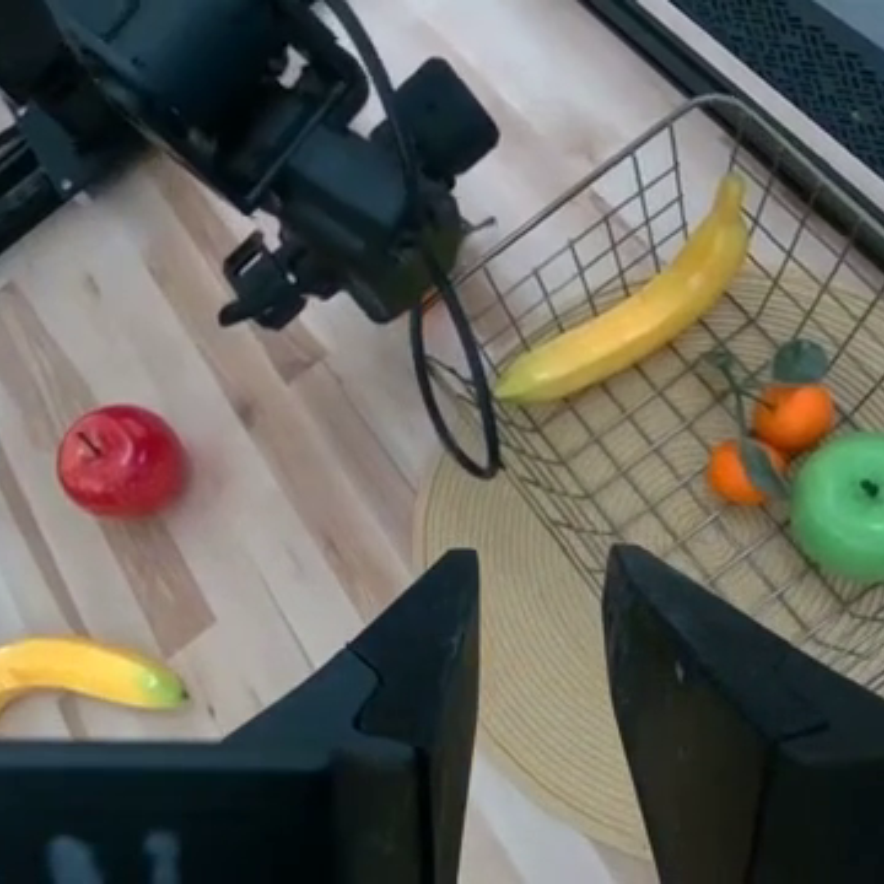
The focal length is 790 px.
Measured from the gripper fingertips, where does the yellow banana sit? Use centimeters and the camera axes x right, y down, z forward, and give x, y, z.
(10.3, -10.3, 38.5)
Determine where the green apple lies with respect to the gripper's fingertips, reporting x, y, z in centimeters with camera axes x right, y down, z forward.
(20.0, 1.5, 29.2)
